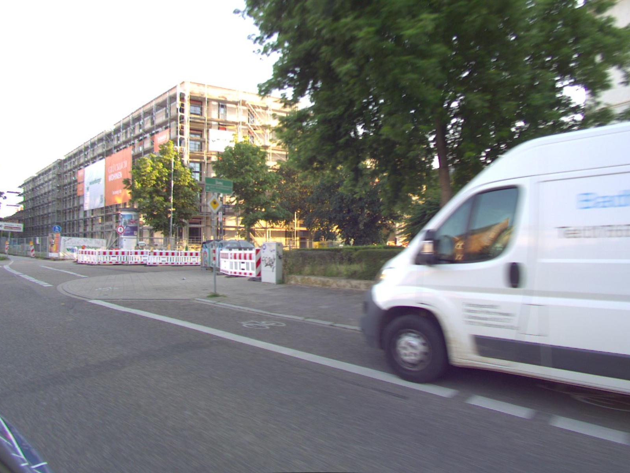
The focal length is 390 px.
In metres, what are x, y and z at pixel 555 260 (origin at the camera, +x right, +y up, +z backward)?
(1.99, -0.19, -3.22)

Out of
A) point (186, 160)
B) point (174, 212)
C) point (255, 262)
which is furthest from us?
point (186, 160)

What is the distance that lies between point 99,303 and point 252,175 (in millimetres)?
14737

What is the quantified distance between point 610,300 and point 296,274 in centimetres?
1135

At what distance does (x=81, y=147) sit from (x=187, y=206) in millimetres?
41288

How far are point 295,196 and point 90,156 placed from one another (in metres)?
40.4

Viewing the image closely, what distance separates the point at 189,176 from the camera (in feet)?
109

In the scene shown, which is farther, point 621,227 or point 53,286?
point 53,286

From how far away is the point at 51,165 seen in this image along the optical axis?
76.4 m

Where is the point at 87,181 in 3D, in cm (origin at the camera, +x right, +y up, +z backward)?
(-3200, 752, -5540)

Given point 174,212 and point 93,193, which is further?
point 93,193

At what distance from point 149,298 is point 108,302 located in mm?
963

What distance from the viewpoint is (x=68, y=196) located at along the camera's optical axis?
6278 centimetres

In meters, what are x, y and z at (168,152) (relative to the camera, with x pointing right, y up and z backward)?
(-11.94, 6.60, -32.04)

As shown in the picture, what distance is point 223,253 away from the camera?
17403 mm

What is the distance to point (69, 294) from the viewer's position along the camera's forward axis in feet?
36.3

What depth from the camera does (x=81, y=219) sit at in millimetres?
57469

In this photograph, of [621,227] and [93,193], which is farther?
[93,193]

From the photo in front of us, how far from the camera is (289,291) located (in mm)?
12217

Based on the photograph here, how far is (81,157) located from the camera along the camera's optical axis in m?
62.4

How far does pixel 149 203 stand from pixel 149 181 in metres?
1.66

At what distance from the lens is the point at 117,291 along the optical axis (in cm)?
1184

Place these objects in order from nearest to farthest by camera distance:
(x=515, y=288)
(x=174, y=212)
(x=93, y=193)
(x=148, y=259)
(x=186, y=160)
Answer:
(x=515, y=288)
(x=148, y=259)
(x=174, y=212)
(x=186, y=160)
(x=93, y=193)
